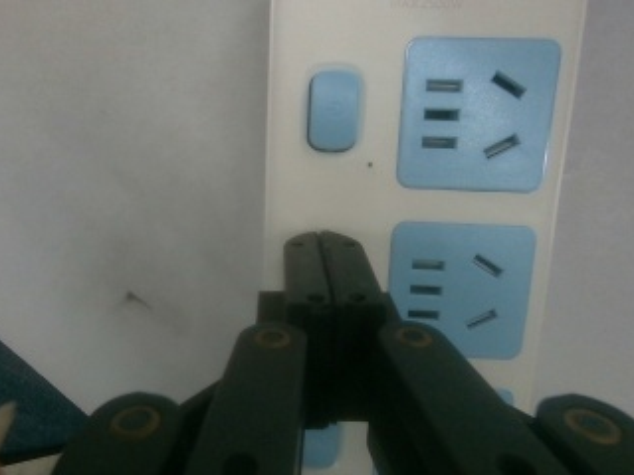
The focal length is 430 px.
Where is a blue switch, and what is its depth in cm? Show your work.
Pixel: (333, 109)
Opposite edges: (333, 70), (333, 151)
Size in the image = 151 − 70 = 81 px
Actual size ≈ 1.8 cm
Depth = focal length × actual size ÷ size in the image = 430 × 1.8 ÷ 81 = 9.6 cm
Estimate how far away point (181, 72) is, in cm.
13.1
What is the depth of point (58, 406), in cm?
19.2
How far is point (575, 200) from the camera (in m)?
0.129
